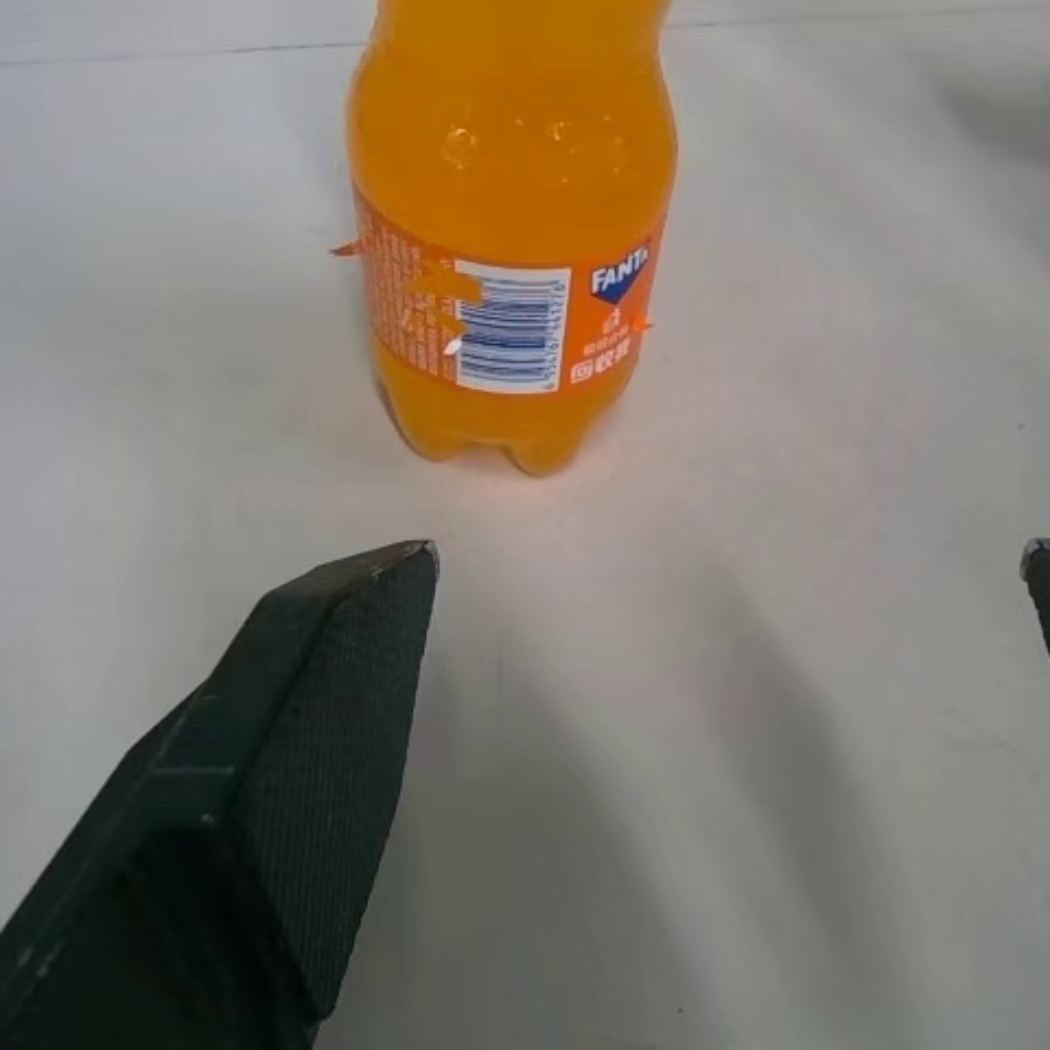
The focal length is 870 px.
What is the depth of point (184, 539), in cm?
16.3
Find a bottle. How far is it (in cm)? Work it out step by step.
Position in the image: (512, 243)
Endpoints: (357, 220), (658, 242)
Apparent size = √((658 - 357)² + (242 - 220)²) = 302 px
Real size ≈ 4.8 cm
Depth = focal length · real size / apparent size = 870 · 4.8 / 302 = 13.8 cm
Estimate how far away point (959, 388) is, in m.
0.227
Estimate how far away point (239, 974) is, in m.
0.062
